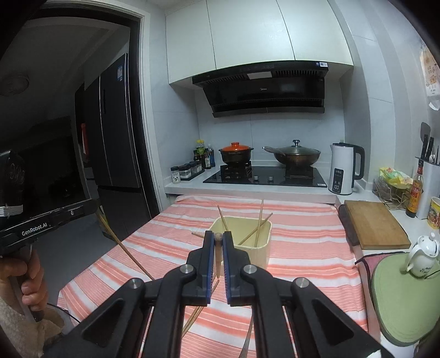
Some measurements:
> Which sits in front relative to the camera, the striped cloth near (302,242) or the cream utensil holder near (254,251)?
the cream utensil holder
> What is the true 3D distance from the striped cloth near (302,242) to the dark fridge near (115,137)?
1357 millimetres
> Report the depth value at the white kettle near (343,168).
630 millimetres
> please estimate depth for the stove near (261,176)
1067 millimetres
> Which one is closer to the lens, the surface at (248,130) or the dark fridge near (115,137), in this image?
the dark fridge near (115,137)
